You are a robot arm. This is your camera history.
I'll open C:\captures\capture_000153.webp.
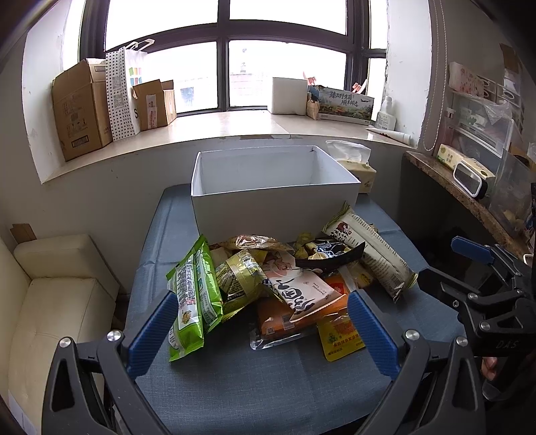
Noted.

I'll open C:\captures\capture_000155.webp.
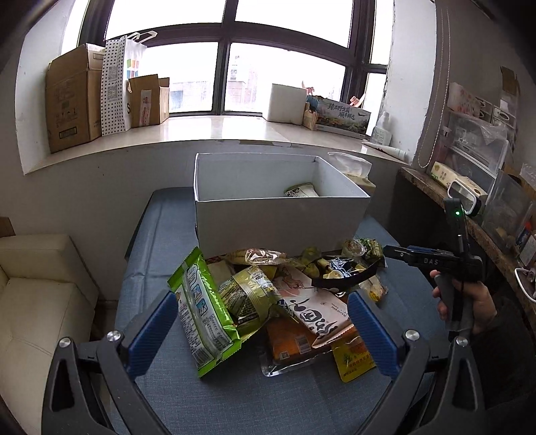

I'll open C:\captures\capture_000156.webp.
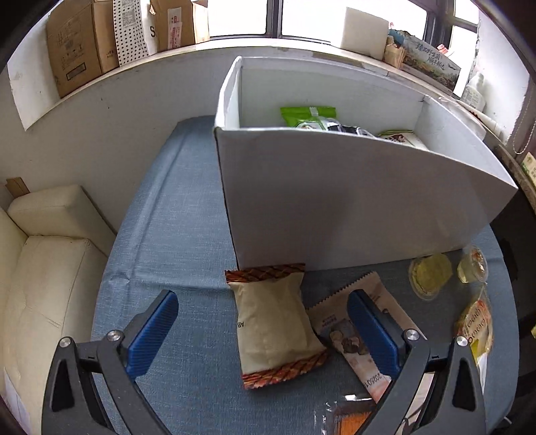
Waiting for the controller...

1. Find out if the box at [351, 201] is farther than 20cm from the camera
No
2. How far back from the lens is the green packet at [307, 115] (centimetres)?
Approx. 21.4cm
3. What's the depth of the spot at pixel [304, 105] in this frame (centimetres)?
Approx. 22.7cm
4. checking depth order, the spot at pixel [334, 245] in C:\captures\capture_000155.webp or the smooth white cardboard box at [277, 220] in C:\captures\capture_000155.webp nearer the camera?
The smooth white cardboard box at [277, 220] in C:\captures\capture_000155.webp
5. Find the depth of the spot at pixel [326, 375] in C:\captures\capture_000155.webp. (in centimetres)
Approx. 19.8cm
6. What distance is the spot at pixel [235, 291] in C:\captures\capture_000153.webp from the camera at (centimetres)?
Approx. 24.5cm
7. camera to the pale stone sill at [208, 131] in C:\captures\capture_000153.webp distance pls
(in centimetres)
Approx. 56.5cm
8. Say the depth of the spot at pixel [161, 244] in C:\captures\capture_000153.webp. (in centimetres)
Approx. 37.5cm
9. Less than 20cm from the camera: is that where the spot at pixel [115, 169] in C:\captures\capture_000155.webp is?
No
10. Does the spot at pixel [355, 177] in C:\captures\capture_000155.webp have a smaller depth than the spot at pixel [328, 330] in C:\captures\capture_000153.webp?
No
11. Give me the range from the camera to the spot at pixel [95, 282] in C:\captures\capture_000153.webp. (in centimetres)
Approx. 59.3cm
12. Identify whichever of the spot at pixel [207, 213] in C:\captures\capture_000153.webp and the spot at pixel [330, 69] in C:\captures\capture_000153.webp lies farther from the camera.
The spot at pixel [330, 69] in C:\captures\capture_000153.webp
